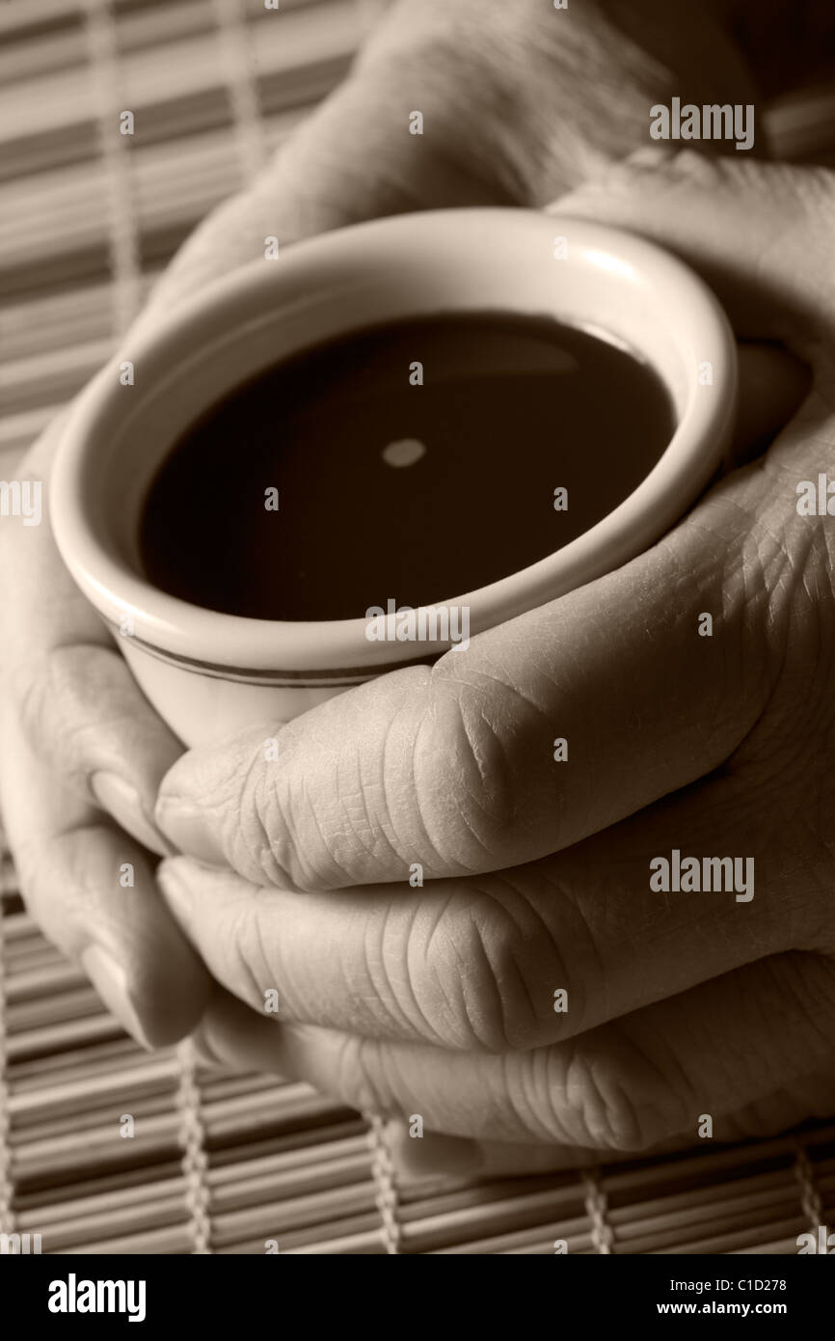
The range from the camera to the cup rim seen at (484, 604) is 26.6 centimetres.
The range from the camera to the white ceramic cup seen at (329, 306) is 31.8 centimetres.
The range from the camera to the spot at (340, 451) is 30.2 centimetres.
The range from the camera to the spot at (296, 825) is 27.9 centimetres.
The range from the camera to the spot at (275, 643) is 26.7 centimetres.
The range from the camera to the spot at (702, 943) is 28.4 centimetres.
